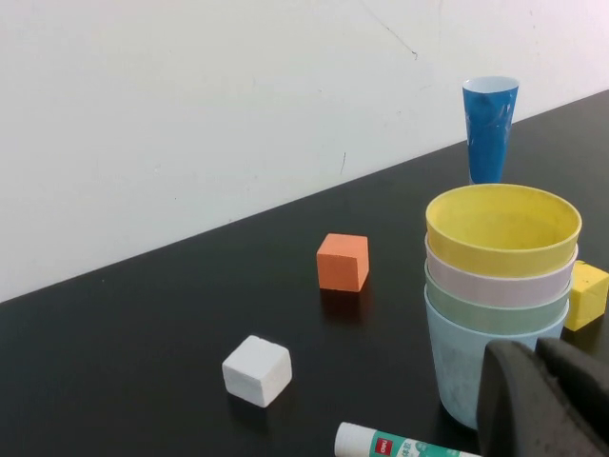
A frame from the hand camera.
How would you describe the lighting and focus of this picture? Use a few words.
Evenly lit and mostly sharp.
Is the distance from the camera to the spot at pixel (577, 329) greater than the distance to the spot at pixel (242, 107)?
no
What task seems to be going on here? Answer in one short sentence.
Cups seem to be getting stacked inside one another on a dark tabletop.
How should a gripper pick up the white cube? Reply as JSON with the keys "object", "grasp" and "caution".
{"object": "white cube", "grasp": "close the fingers on two opposite side faces", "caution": "line up with the faces so it does not twist or slip"}
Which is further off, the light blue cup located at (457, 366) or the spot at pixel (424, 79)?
Looks like the spot at pixel (424, 79).
